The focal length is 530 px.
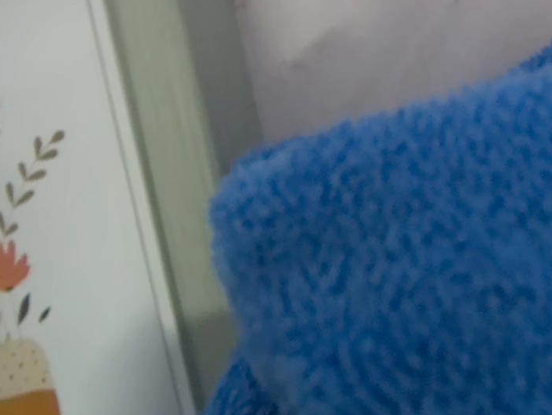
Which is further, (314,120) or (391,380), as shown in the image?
(314,120)

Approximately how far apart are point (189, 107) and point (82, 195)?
38 millimetres

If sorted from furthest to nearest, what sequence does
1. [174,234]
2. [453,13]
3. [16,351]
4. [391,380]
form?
[16,351]
[174,234]
[453,13]
[391,380]

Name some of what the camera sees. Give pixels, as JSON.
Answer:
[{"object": "blue cloth", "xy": [542, 268]}]

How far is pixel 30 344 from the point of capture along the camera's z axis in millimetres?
158

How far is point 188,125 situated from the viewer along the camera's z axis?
0.12m

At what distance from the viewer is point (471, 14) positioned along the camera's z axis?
9.8 centimetres

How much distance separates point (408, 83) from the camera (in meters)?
0.11

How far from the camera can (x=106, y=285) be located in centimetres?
14.4

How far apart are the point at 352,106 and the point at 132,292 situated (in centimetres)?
6.6

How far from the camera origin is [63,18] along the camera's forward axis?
0.13 meters

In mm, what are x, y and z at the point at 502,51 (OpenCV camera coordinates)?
(45, -29, 98)

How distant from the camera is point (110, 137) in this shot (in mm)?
135

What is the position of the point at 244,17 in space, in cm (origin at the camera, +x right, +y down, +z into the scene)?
(-0.7, -3.9, 11.9)

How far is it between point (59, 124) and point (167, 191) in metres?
0.04

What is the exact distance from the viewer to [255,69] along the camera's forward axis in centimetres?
12.1

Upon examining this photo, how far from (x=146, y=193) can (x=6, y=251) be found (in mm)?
45
